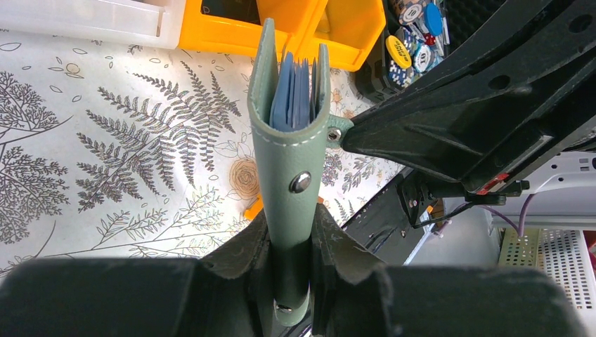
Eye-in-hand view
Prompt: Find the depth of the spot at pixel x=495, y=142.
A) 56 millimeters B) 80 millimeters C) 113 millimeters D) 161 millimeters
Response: D

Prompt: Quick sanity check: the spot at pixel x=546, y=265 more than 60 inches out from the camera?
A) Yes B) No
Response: B

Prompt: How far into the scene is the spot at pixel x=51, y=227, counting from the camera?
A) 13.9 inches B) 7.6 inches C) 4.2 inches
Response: B

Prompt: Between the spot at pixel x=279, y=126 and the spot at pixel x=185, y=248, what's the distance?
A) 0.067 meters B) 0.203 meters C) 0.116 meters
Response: B

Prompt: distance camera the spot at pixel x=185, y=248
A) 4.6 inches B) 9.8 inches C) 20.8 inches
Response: B

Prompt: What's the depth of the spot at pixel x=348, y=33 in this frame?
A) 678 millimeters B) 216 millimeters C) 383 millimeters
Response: C

